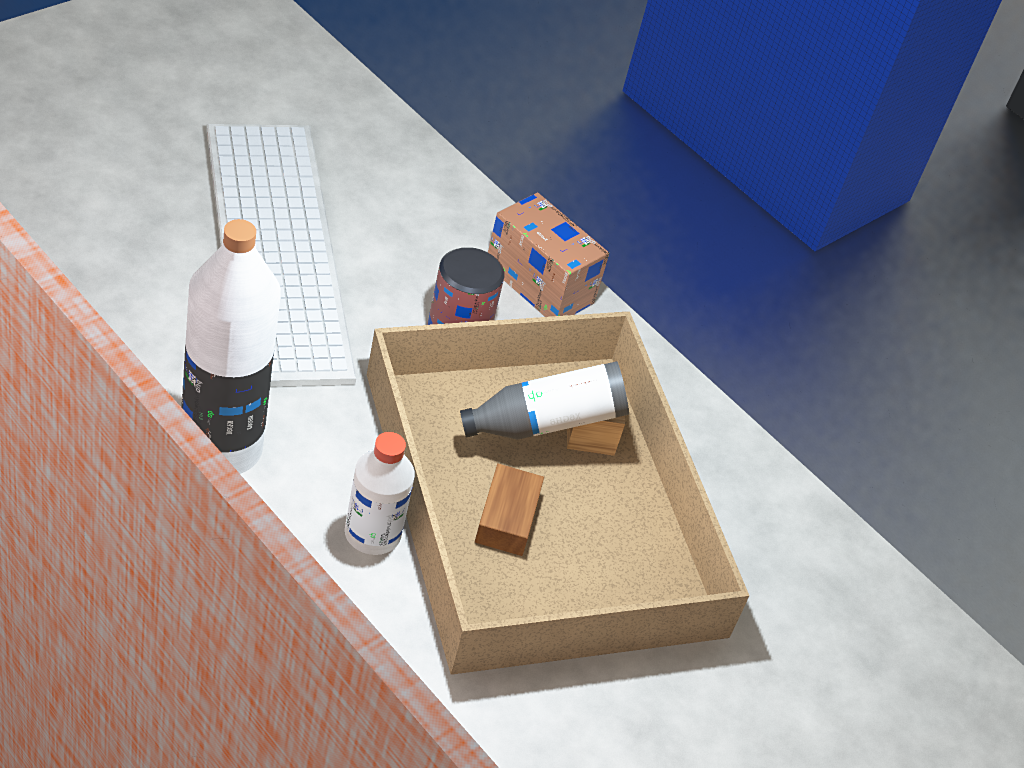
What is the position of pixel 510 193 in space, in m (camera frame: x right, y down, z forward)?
(-0.003, -0.347, 3.168)

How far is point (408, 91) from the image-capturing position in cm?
331.6

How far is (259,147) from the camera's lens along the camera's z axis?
7.075 ft

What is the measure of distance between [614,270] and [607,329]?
109.5 centimetres

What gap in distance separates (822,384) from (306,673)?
6.462 ft

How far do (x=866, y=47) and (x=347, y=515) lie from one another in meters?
1.544

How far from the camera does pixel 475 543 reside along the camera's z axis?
181.6 cm

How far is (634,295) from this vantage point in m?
3.043

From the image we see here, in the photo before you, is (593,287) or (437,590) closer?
(437,590)

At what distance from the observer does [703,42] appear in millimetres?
3210

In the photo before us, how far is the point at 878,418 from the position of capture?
9.662 feet

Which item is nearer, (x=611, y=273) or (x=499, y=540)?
(x=499, y=540)

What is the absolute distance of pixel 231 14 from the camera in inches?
92.77

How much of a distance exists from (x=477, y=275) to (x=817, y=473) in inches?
42.52

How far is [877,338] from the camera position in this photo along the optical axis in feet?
10.107

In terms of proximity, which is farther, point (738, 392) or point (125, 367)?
point (738, 392)

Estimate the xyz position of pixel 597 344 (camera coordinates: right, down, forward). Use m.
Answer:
(0.099, -0.046, 2.010)
